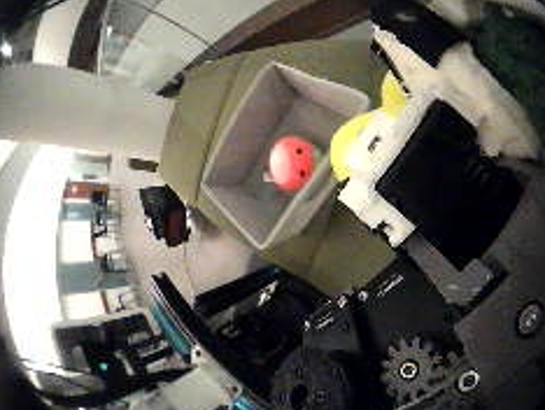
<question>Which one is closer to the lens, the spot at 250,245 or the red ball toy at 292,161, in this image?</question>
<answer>the red ball toy at 292,161</answer>
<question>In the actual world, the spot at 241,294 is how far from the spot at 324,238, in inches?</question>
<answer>about 10.7 in</answer>
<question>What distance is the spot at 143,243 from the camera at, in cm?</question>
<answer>about 266.9 cm</answer>
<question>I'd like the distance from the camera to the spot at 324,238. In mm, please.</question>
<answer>about 430 mm</answer>
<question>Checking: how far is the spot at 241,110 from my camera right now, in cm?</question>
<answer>about 35.8 cm</answer>
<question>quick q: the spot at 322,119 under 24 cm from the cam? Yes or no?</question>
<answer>no</answer>
